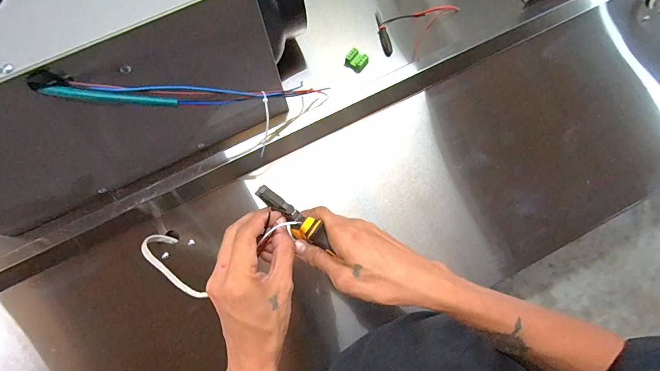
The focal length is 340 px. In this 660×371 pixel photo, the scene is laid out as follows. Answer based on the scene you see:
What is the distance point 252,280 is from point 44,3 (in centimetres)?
31.3

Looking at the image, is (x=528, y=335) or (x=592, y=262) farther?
(x=592, y=262)

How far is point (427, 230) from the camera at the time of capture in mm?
526

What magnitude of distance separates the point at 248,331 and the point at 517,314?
0.821ft

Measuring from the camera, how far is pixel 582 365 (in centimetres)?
30.1

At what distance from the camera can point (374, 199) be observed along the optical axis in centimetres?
51.6

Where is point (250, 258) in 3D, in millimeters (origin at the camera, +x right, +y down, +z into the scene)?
(-70, 64, 296)

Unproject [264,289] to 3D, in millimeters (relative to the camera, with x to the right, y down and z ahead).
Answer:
(-58, 92, 299)

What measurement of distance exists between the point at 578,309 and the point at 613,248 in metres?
0.287

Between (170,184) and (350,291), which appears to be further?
(170,184)

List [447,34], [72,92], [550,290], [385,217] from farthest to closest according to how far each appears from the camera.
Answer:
[550,290] → [447,34] → [385,217] → [72,92]

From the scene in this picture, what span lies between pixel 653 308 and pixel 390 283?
1.561 m

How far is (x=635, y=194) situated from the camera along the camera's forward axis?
1.397 meters

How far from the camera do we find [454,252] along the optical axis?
0.530 m

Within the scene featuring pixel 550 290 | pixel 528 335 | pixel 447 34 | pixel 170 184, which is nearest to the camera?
pixel 528 335

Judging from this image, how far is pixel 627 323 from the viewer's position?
1.261 m

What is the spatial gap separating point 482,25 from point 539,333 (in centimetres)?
54.9

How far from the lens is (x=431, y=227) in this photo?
20.69 inches

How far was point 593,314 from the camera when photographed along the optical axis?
1.269 meters

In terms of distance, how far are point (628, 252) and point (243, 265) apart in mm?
1631

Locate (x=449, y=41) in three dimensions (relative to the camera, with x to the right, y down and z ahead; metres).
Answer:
(0.255, -0.307, 0.715)

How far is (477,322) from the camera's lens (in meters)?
0.309

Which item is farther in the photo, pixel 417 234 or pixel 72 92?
pixel 417 234
